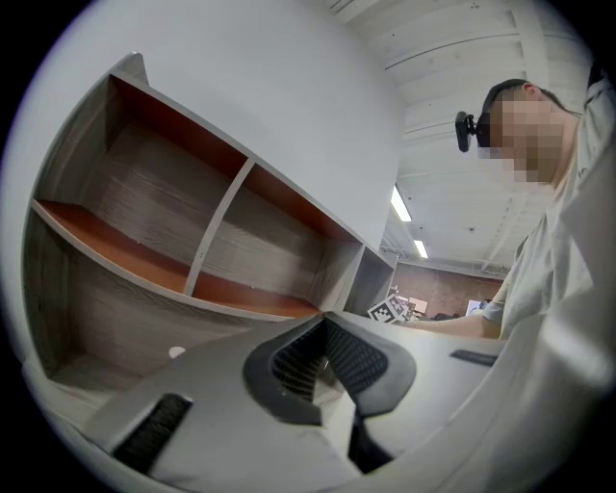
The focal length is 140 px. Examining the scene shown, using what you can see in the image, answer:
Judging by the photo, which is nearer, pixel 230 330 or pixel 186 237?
pixel 186 237

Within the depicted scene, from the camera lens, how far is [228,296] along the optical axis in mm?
213

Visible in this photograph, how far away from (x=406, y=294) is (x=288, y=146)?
5.87 metres

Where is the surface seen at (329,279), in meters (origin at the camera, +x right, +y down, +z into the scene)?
(0.045, 0.102, 0.395)

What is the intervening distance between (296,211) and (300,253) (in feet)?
0.43

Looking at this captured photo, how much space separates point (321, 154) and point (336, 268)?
13.81 inches

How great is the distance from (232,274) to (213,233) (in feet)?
0.54

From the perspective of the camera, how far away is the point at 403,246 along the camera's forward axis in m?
4.33

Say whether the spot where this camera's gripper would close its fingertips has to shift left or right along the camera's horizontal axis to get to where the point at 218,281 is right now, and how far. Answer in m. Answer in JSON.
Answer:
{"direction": "left", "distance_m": 0.193}

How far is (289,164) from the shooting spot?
35.5cm

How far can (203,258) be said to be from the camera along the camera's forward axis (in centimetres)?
15.7

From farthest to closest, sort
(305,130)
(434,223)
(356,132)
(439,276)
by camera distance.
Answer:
(439,276) > (434,223) > (356,132) > (305,130)

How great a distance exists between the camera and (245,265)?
31.2 centimetres

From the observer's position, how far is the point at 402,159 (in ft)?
5.22

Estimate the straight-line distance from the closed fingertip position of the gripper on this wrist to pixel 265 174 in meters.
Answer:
0.20

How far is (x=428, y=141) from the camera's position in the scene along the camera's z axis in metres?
1.17

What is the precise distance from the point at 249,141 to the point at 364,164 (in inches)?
18.29

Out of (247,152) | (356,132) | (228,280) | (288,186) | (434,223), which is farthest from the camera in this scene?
(434,223)

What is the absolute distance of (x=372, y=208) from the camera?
24.40 inches

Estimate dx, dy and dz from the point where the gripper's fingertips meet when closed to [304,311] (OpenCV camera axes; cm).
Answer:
(-2.8, 10.3, 20.4)

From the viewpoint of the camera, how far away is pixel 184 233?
22.3cm

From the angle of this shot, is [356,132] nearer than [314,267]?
No

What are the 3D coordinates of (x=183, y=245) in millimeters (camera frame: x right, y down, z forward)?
(-249, 4, 225)

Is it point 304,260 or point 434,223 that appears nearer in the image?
point 304,260

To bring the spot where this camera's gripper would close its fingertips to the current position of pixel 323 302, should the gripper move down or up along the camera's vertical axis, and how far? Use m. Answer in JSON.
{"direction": "down", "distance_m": 0.109}

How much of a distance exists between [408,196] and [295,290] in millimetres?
2692

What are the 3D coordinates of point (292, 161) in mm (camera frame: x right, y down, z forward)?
(-57, -220, 358)
